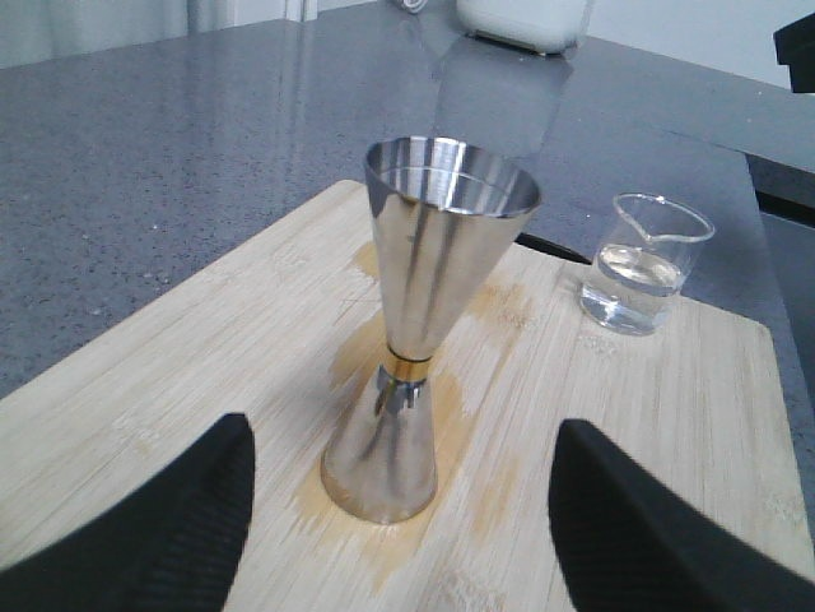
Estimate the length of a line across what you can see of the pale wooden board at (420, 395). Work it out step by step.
True size ≈ 32.6 cm
Edges: (12, 394), (781, 397)
Size in the image = √((781 - 12)² + (397 - 394)²) = 769 px
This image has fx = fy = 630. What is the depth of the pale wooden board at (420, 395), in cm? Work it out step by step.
Depth = focal length × true size / size in the image = 630 × 32.6 / 769 = 26.7 cm
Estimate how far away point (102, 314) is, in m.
0.290
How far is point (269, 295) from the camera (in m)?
0.296
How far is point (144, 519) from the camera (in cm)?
7.7
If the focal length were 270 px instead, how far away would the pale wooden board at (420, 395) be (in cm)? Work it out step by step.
Depth = focal length × true size / size in the image = 270 × 32.6 / 769 = 11.4 cm
